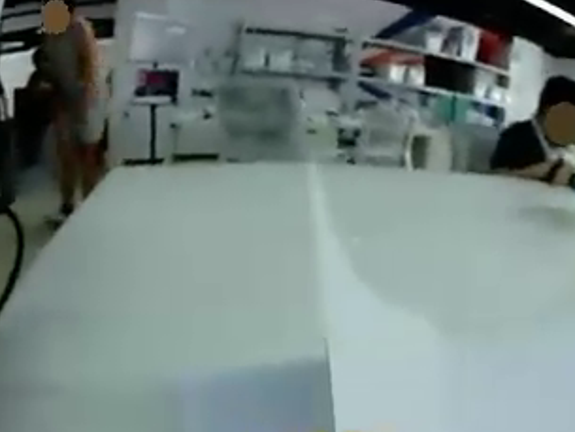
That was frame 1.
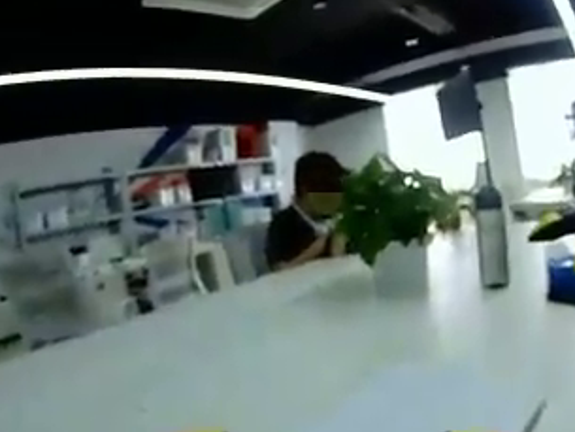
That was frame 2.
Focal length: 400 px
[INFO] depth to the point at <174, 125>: 594.5 centimetres
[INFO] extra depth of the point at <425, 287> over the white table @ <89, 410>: 42.0 centimetres
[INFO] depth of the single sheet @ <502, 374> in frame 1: 28.3 centimetres
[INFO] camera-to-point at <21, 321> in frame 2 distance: 152.0 centimetres
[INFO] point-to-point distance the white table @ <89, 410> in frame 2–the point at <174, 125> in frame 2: 585.7 centimetres
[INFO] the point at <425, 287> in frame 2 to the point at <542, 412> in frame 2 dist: 62.8 centimetres
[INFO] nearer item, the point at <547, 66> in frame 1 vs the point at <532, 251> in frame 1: the point at <532, 251> in frame 1
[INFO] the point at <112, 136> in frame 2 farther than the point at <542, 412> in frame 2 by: 489.7 centimetres
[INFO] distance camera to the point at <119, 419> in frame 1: 23.0 centimetres
